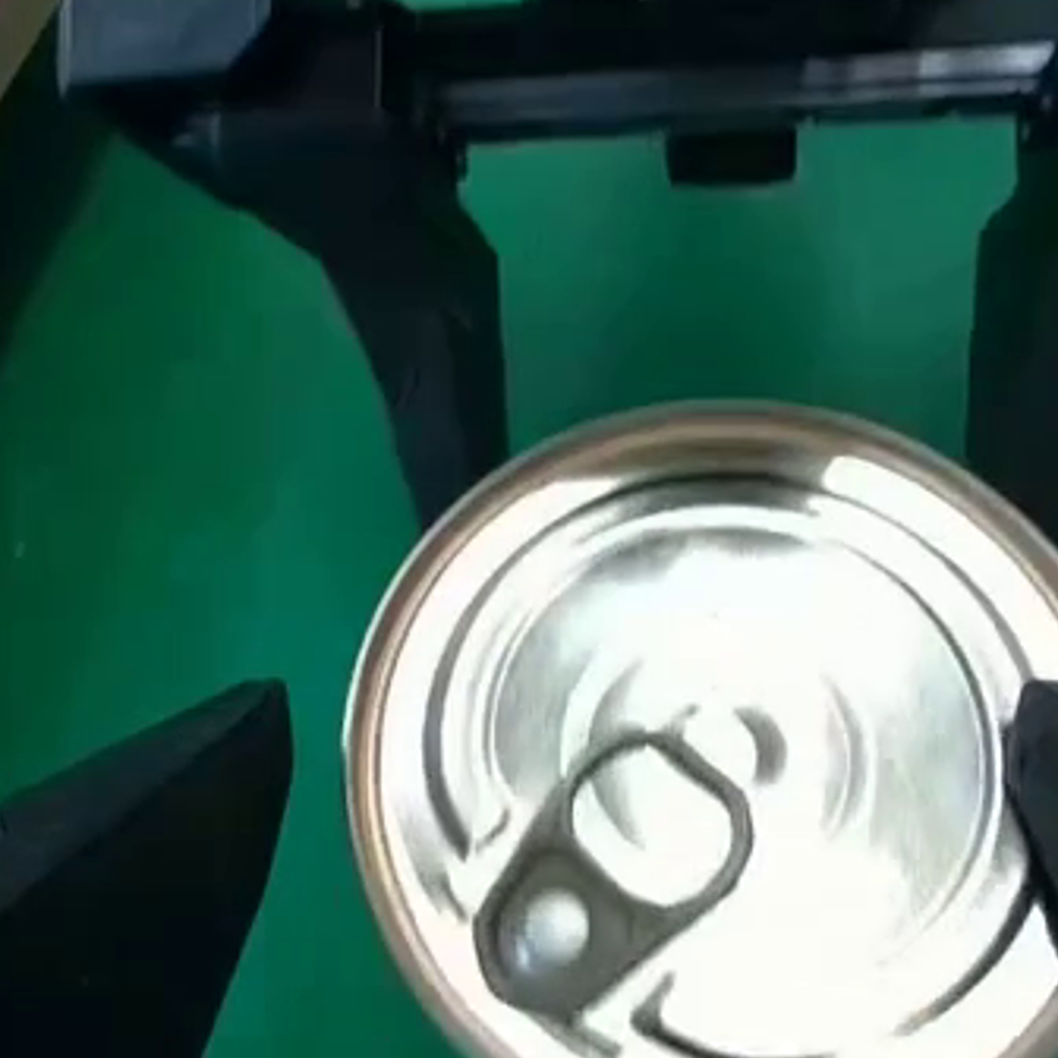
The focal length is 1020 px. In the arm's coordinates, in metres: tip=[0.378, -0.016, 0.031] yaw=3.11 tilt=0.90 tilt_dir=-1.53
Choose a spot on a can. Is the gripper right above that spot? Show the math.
Can: pixel (732, 769)
Where the gripper would land: (669, 743)
Offset right in the image: about 0.007 m
Offset up in the image: about -0.003 m
Image right, in the arm's axes = (cos(yaw), sin(yaw)) = (cos(3.11), sin(3.11)) = (-1.000, 0.032)
Image up, in the arm's axes = (-sin(yaw), cos(yaw)) = (-0.032, -1.000)
Move = offset right * image right + offset up * image up = 0.007 * (-1.000, 0.032) + (-0.003) * (-0.032, -1.000) = (-0.007, 0.003) m
Goal = tip + move = (0.378, -0.016) + (-0.007, 0.003) = (0.371, -0.013) m
Length of the move = sqrt((-0.007)^2 + 0.003^2) = 0.008 m
Lined up (within 0.02 m)? 0.008 < 0.02, so yes
